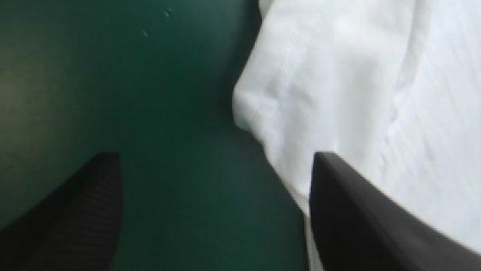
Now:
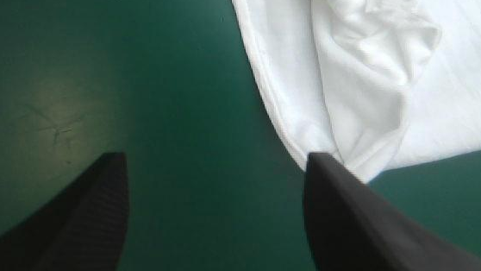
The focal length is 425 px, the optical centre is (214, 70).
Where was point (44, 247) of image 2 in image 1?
on the gripper
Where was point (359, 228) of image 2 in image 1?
on the gripper
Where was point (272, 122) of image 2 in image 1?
hidden
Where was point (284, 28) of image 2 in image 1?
[339, 96]
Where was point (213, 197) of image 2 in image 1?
out of view
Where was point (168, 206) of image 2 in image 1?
out of view
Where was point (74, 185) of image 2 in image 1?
on the gripper
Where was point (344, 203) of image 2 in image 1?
on the gripper
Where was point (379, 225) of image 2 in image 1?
on the gripper
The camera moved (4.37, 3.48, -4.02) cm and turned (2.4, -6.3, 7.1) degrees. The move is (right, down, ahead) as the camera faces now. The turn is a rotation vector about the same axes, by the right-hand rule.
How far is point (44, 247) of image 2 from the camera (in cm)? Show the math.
In image 1: it moves with the camera, so can't triangulate
Depth by eye ~ 7.3 cm
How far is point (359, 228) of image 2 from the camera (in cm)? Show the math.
In image 1: it moves with the camera, so can't triangulate
Depth by eye ~ 8.1 cm
